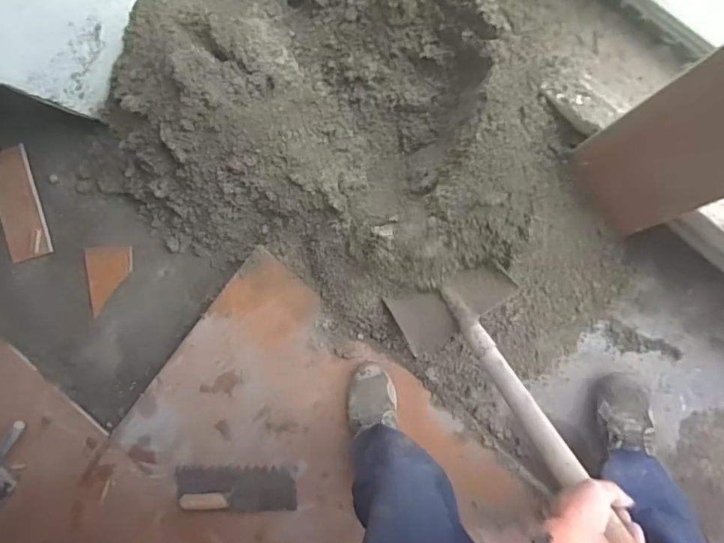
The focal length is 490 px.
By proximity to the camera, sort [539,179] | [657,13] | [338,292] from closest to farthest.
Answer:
[657,13] < [539,179] < [338,292]

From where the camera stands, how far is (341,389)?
3.420ft

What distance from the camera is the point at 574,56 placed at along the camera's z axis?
33.00 inches

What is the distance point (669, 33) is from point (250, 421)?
103.2 cm

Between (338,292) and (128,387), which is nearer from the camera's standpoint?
(338,292)

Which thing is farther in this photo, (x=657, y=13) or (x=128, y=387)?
(x=128, y=387)

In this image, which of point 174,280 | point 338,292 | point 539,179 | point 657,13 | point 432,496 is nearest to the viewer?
point 432,496

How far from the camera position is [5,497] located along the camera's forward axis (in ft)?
3.493

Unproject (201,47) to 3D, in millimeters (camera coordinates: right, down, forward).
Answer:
(-289, -402, 864)

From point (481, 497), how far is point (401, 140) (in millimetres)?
752

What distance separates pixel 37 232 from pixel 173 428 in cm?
55.5

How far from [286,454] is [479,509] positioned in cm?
42.1

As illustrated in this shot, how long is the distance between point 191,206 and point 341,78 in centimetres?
41.1

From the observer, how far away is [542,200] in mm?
913

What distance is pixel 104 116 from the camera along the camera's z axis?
39.12 inches

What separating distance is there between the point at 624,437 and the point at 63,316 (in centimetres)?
120.2

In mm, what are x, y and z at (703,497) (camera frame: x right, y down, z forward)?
(687, 459, 1071)

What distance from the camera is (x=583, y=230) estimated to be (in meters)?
0.971

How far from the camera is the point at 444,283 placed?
988 millimetres

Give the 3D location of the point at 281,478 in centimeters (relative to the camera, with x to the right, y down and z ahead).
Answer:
(-17.8, 45.3, 107.1)

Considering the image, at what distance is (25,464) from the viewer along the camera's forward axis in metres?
1.058

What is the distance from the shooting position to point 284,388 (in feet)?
3.484
